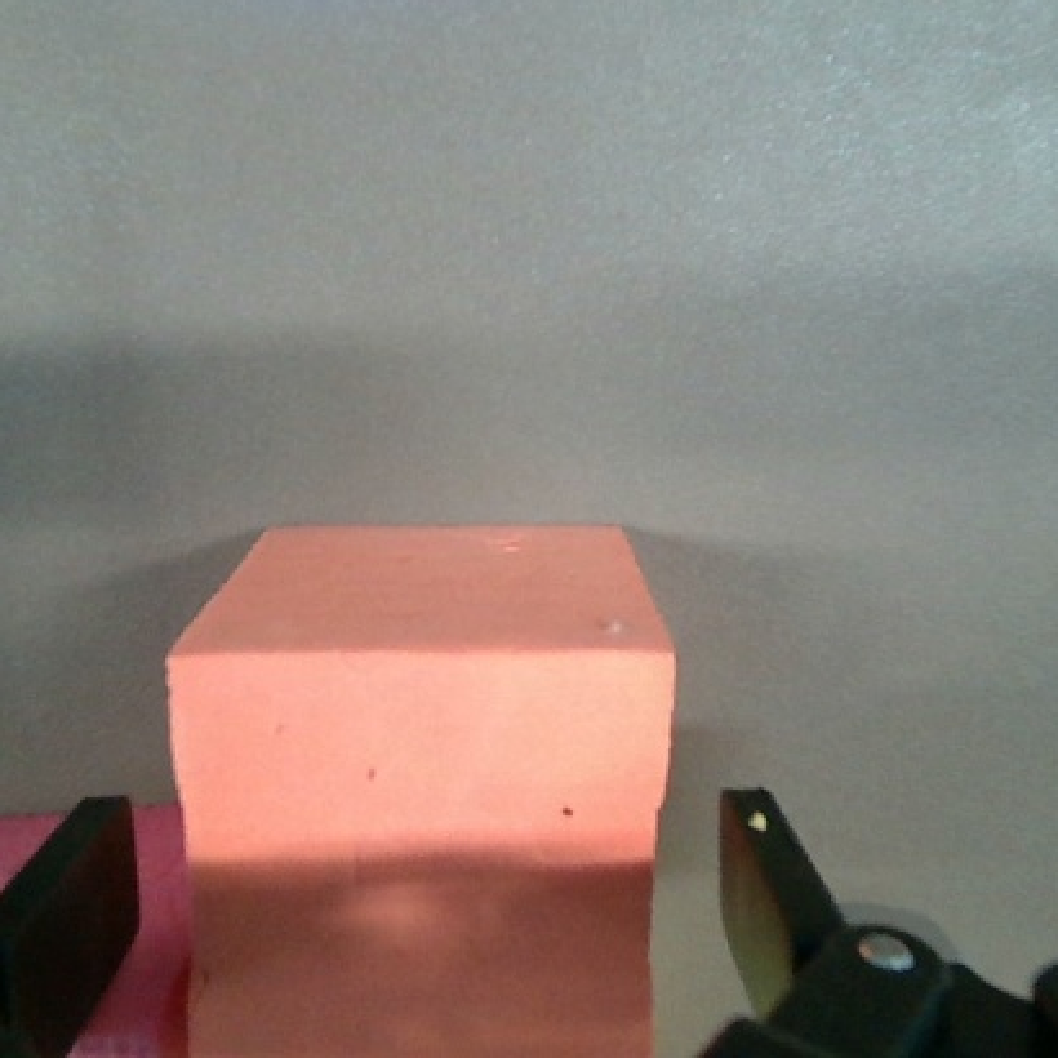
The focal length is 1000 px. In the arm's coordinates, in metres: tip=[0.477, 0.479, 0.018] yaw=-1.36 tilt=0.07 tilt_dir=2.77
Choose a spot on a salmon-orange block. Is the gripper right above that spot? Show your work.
Salmon-orange block: pixel (419, 827)
Spot straight below the gripper: (430, 806)
Offset right in the picture ≈ 0.003 m
Offset up in the picture ≈ 0.020 m (measured parallel to the ground, though from here the point appears below the landing spot)
Picture right, in the arm's axes = (cos(yaw), sin(yaw)) = (cos(-1.36), sin(-1.36)) = (0.209, -0.978)
Picture up, in the arm's axes = (-sin(yaw), cos(yaw)) = (0.978, 0.209)
Move = offset right × picture right + offset up × picture up = 0.003 × (0.209, -0.978) + 0.020 × (0.978, 0.209) = (0.020, 0.001) m
Goal = tip + move = (0.477, 0.479) + (0.020, 0.001) = (0.497, 0.480) m
Length of the move = √(0.020² + 0.001²) = 0.02002 m
Lined up (within 0.02 m)? 0.02002 ≥ 0.02, so no
